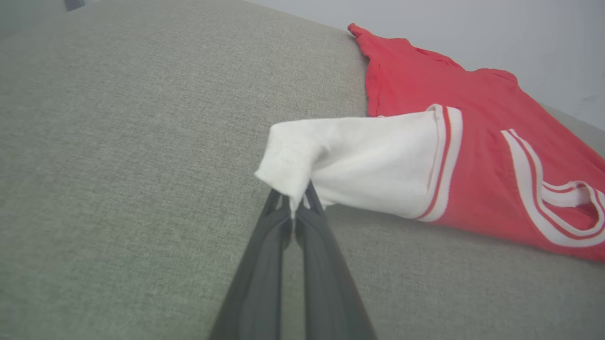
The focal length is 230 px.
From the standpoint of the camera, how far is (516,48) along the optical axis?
1.780 feet

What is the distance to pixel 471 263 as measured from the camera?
0.505 ft

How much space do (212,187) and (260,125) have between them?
62 mm

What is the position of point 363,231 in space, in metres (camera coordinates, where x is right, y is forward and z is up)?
(0.041, 0.150, -0.045)

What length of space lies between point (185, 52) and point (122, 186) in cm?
15.3

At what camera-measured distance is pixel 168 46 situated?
0.740 ft

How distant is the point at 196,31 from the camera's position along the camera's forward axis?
25.9 centimetres

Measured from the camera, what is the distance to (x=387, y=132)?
125mm

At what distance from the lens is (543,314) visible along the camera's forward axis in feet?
0.47

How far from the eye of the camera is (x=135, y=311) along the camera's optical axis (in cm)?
10.6

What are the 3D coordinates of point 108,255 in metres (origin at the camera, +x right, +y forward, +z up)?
(-0.098, 0.115, -0.048)

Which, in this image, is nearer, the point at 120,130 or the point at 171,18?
the point at 120,130

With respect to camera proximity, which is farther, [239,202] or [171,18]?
[171,18]

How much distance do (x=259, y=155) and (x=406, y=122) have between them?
98 mm

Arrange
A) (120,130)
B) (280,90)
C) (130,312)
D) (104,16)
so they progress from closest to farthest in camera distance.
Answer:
(130,312) → (120,130) → (280,90) → (104,16)

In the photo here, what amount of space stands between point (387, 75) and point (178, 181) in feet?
0.80

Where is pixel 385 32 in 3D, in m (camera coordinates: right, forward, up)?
(0.212, 0.558, 0.323)

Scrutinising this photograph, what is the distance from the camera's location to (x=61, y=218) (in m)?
0.12

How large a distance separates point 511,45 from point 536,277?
642 millimetres

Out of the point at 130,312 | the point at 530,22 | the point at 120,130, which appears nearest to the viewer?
the point at 130,312

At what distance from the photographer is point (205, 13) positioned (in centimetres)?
30.7

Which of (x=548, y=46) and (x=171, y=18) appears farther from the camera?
(x=548, y=46)

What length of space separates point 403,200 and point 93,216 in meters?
0.17
